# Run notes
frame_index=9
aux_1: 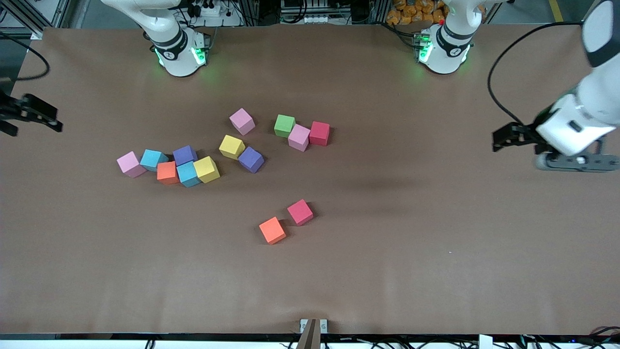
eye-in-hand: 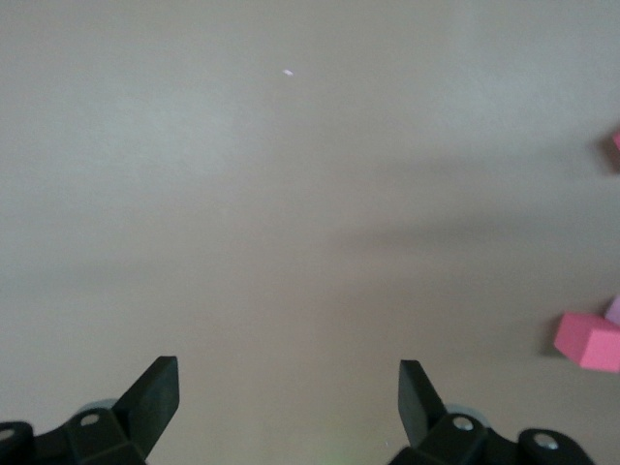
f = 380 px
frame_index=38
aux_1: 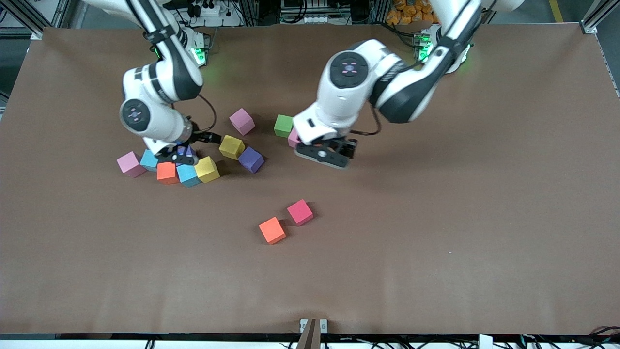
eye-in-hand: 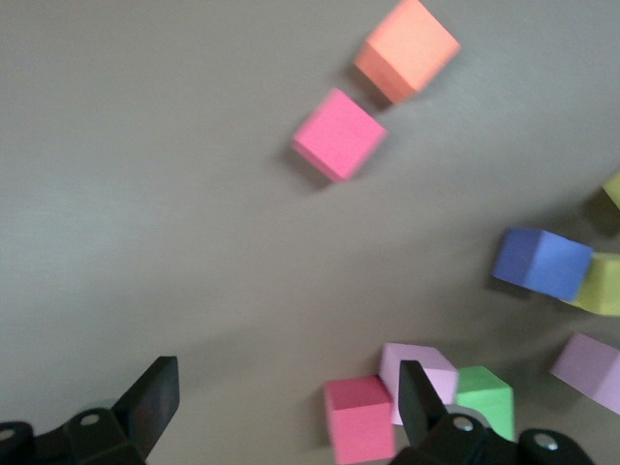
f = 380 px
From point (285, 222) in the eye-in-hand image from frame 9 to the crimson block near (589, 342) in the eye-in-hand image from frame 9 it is 47.2 centimeters.
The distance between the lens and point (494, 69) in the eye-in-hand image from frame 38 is 40.9 centimeters.
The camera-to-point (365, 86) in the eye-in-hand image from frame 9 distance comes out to 50.9 centimeters.
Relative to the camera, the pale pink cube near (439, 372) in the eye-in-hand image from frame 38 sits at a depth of 37.7 centimeters.
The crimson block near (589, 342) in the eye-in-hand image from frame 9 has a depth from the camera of 53.5 centimeters.
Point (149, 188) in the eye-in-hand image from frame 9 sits 53.8 centimeters from the camera.
